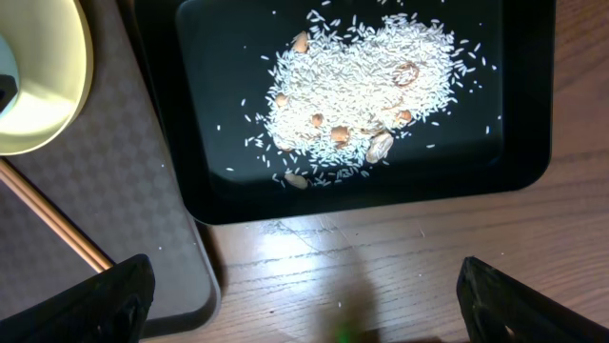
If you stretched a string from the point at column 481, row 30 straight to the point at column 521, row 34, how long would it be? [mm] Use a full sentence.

The direct distance between the point at column 481, row 30 and the point at column 521, row 34 works out to 27mm.

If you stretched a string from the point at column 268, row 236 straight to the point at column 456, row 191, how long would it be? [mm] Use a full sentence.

The direct distance between the point at column 268, row 236 and the point at column 456, row 191 works out to 165mm.

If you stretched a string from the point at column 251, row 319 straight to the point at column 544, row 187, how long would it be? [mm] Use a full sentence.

The direct distance between the point at column 251, row 319 and the point at column 544, row 187 works out to 297mm.

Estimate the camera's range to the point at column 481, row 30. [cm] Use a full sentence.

The point at column 481, row 30 lies at roughly 23cm from the camera.

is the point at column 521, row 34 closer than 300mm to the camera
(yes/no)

Yes

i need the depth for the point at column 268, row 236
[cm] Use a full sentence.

Relative to the camera, the point at column 268, row 236 sits at a depth of 29cm.

